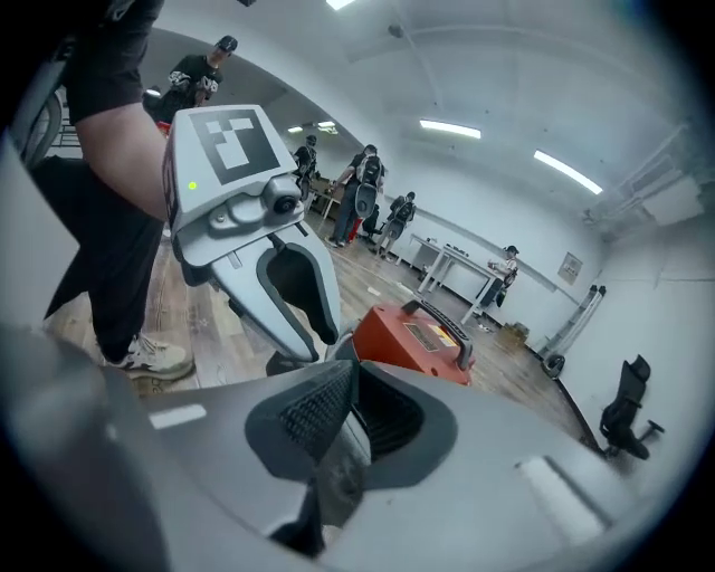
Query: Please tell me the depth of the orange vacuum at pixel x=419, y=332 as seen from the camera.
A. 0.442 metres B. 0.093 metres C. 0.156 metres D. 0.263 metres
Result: D
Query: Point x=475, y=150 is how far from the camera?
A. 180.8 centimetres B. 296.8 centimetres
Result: B
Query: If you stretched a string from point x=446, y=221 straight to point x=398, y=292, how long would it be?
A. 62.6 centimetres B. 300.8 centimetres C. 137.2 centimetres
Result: B
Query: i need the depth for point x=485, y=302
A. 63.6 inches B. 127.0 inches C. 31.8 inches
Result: B
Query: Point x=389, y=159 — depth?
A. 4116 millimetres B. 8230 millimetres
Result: A
